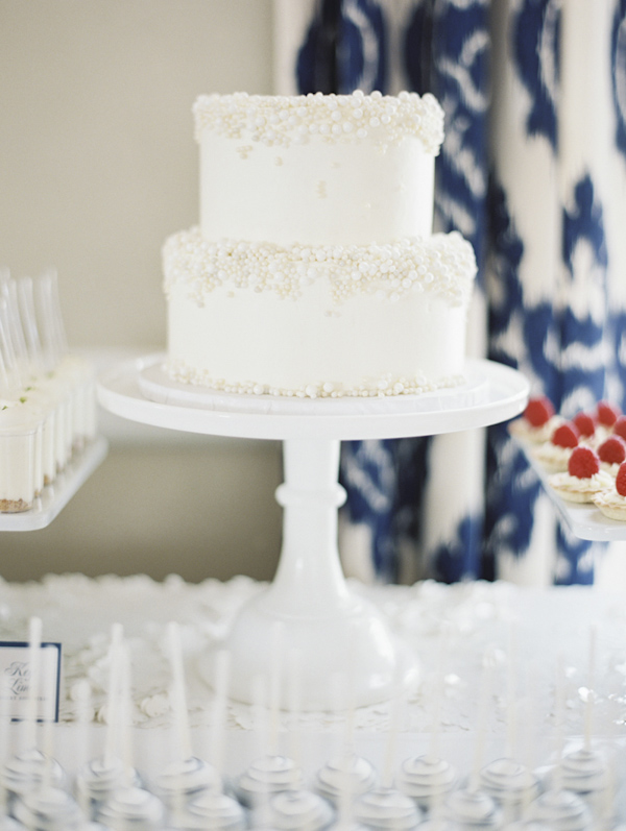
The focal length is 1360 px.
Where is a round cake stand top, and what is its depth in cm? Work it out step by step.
Position in the image: (311, 414)
Edges: (101, 401), (521, 408)
Apparent span = sqrt((521 - 101)^2 + (408 - 401)^2) = 420 px
Physical span ≈ 27.9 cm
Distance = focal length * physical span / apparent span = 1360 * 27.9 / 420 = 90.3 cm
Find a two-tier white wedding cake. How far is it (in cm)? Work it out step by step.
Position in the image: (318, 250)
Edges: (316, 94), (318, 396)
Apparent span = sqrt((318 - 316)^2 + (396 - 94)^2) = 302 px
Physical span ≈ 20.8 cm
Distance = focal length * physical span / apparent span = 1360 * 20.8 / 302 = 93.7 cm
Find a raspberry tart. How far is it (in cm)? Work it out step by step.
Position in the image: (581, 477)
Edges: (559, 495), (599, 461)
Apparent span = sqrt((599 - 559)^2 + (495 - 461)^2) = 52 px
Physical span ≈ 3.7 cm
Distance = focal length * physical span / apparent span = 1360 * 3.7 / 52 = 96.8 cm
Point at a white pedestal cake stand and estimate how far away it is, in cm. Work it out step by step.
Position in the image: (311, 512)
Edges: (298, 399), (333, 706)
Apparent span = sqrt((333 - 298)^2 + (706 - 399)^2) = 309 px
Physical span ≈ 22.7 cm
Distance = focal length * physical span / apparent span = 1360 * 22.7 / 309 = 99.9 cm
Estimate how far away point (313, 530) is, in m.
1.02
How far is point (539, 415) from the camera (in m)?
1.12
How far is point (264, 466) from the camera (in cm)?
131.5
